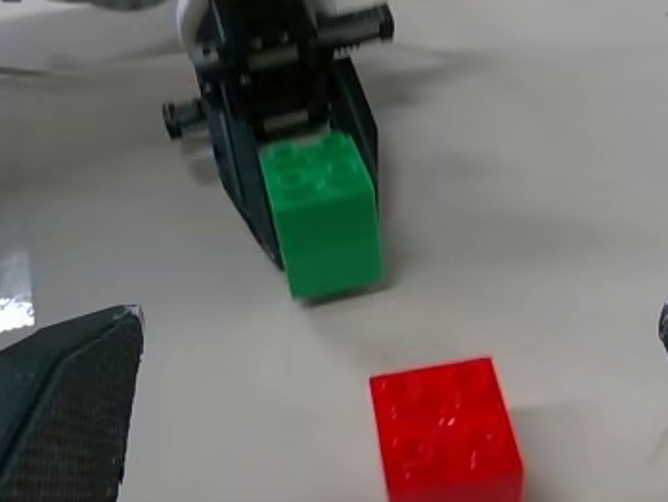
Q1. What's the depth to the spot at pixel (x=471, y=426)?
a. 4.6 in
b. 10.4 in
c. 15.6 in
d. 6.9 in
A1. d

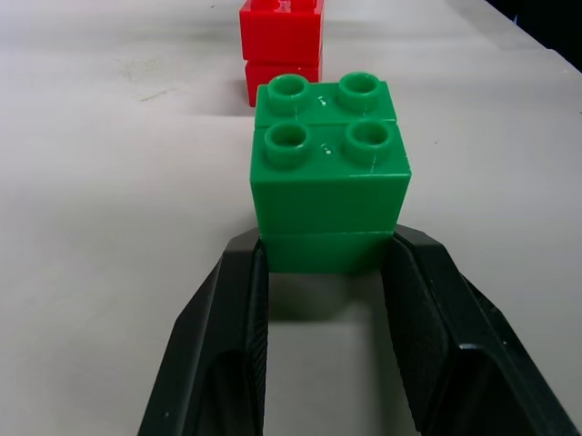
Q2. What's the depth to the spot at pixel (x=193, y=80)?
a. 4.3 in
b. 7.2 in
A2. b

